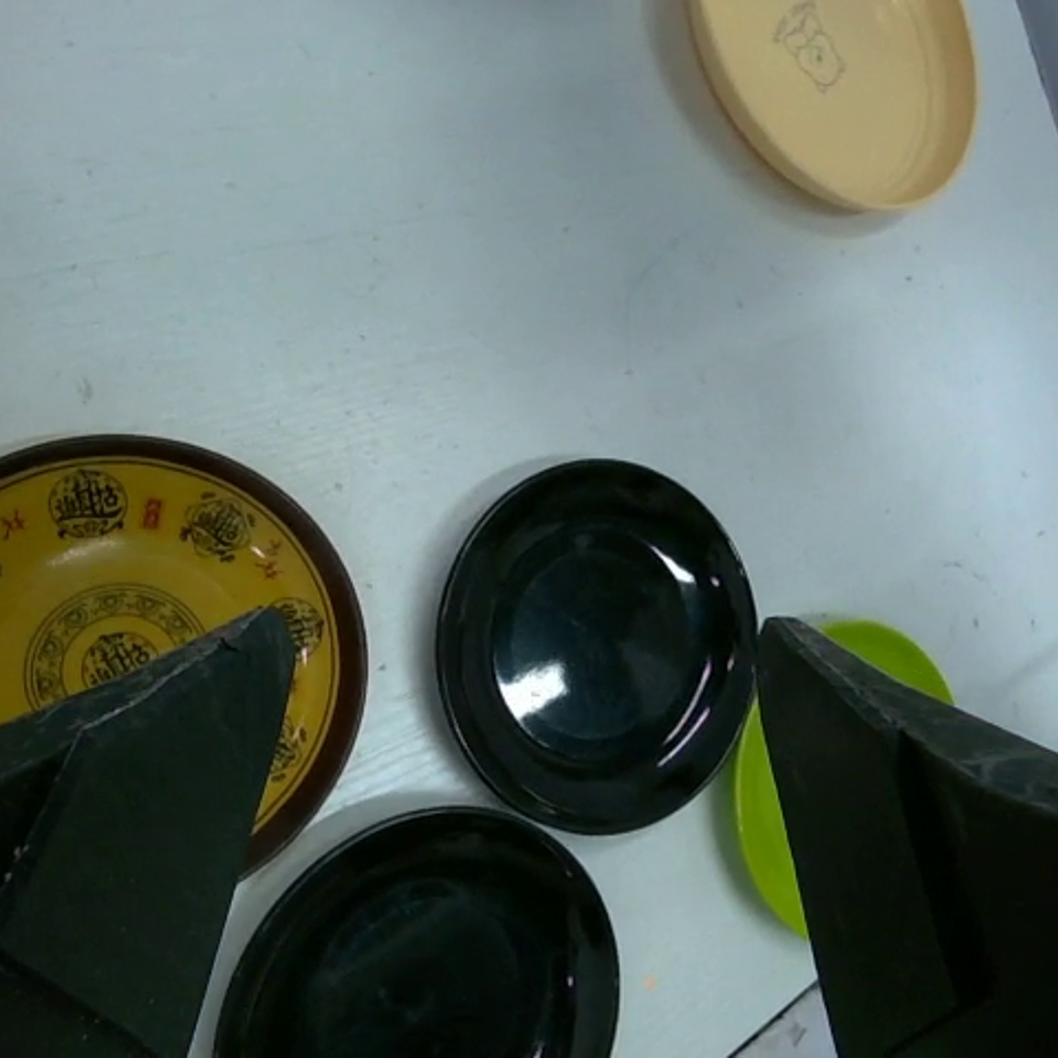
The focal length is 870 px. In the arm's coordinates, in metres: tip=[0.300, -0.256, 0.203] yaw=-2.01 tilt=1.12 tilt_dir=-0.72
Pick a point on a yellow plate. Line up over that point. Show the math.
Yellow plate: pixel (78, 556)
Going straight down, the gripper lands at: (284, 658)
Gap right in the image ≈ -0.068 m
Gap up in the image ≈ 0.031 m
Image right, in the arm's axes = (cos(yaw), sin(yaw)) = (cos(-2.01), sin(-2.01)) = (-0.425, -0.905)
Image up, in the arm's axes = (-sin(yaw), cos(yaw)) = (0.905, -0.425)
Move = gap right · image right + gap up · image up = -0.068 · (-0.425, -0.905) + 0.031 · (0.905, -0.425) = (0.057, 0.048) m
New position = tip + move = (0.300, -0.256) + (0.057, 0.048) = (0.357, -0.208) m
Distance to move = √(0.057² + 0.048²) = 0.075 m
Lined up to begin with (within 0.02 m)? 0.075 ≥ 0.02, so no
